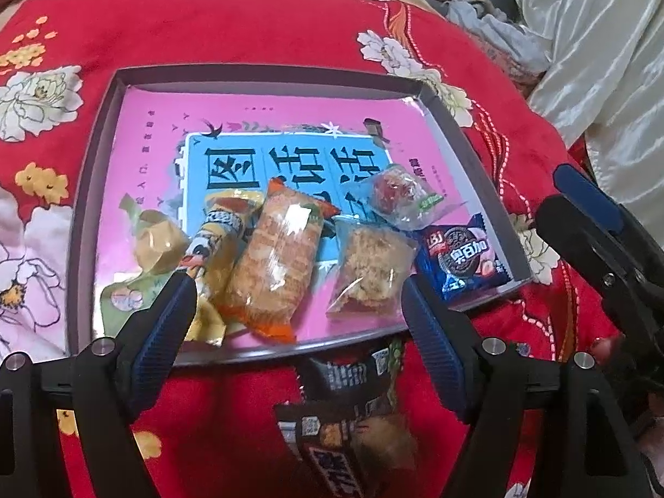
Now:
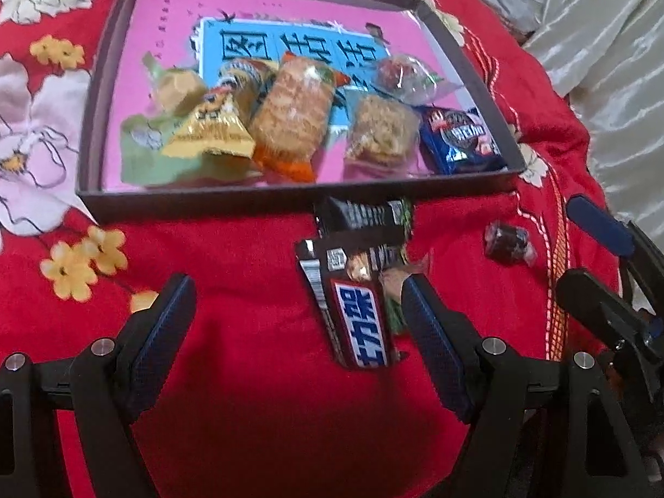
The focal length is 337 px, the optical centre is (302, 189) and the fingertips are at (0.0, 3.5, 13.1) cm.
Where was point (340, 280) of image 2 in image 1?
[313, 444]
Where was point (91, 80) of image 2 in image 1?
[73, 223]
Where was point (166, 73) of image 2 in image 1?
[143, 225]
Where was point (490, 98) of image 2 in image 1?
[496, 196]
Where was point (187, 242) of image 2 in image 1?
[168, 397]
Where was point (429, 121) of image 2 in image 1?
[427, 244]
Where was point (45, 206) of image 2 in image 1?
[42, 351]
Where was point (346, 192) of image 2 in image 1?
[326, 355]
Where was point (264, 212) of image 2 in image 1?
[243, 371]
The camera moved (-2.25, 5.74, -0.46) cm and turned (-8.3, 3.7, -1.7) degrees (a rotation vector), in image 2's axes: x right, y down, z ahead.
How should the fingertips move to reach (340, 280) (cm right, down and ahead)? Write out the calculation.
Same point in image 1: (313, 444)
Lens distortion: too large to triangulate
Estimated depth ≈ 13.9 cm
Right of the camera ≈ 1.6 cm
Down from the camera ≈ 3.9 cm
From the fingertips = (right, down, depth) - fingertips = (1.6, 3.9, 13.9) - (0.0, 3.5, 13.1) = (1.6, 0.4, 0.8) cm
Between the fingers? maybe
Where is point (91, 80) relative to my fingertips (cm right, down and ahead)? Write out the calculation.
Same point in image 1: (73, 223)
Lens distortion: too large to triangulate
Estimated depth ≈ 15.1 cm
Right of the camera ≈ -11.6 cm
Down from the camera ≈ -6.0 cm
From the fingertips = (right, down, depth) - fingertips = (-11.6, -6.0, 15.1) - (0.0, 3.5, 13.1) = (-11.6, -9.5, 2.0) cm
Between the fingers? no
